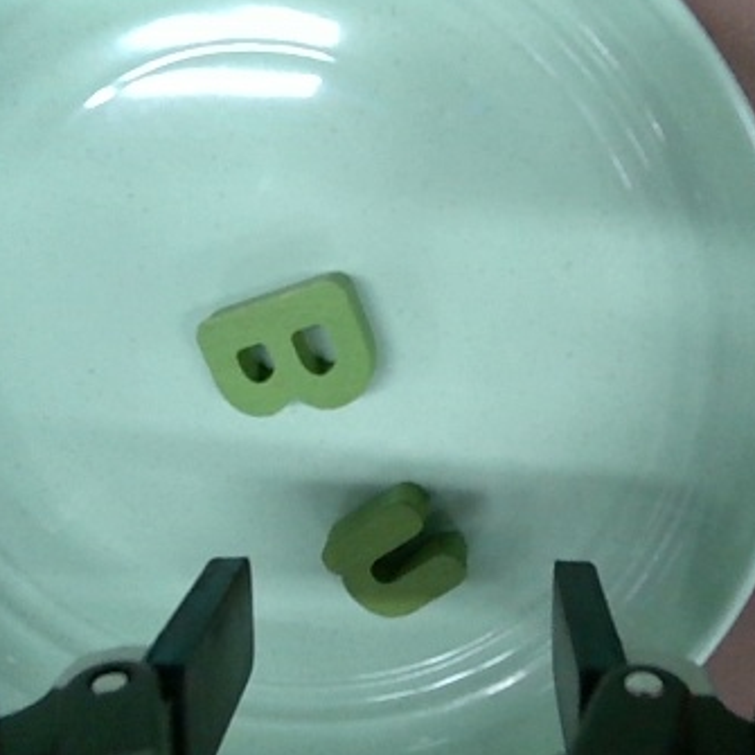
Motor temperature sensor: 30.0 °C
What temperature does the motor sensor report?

The motor sensor reports 30.0 °C.

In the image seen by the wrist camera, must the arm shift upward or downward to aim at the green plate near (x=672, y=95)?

up

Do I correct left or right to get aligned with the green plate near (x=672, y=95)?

right

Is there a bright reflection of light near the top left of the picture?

Yes, there is a bright reflection near the top left.

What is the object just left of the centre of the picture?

A green letter B

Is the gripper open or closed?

The gripper is open.

